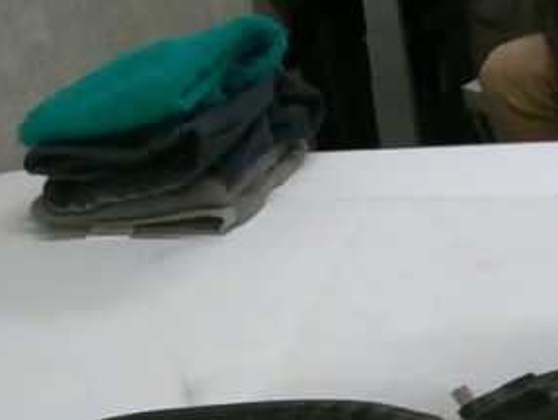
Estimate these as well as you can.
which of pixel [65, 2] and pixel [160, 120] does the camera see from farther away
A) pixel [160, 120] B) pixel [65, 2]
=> B
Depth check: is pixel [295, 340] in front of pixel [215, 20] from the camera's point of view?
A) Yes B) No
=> A
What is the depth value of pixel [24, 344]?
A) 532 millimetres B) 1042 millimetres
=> A
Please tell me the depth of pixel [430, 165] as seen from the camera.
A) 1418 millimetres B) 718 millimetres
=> B
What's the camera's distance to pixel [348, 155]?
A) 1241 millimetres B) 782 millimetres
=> B
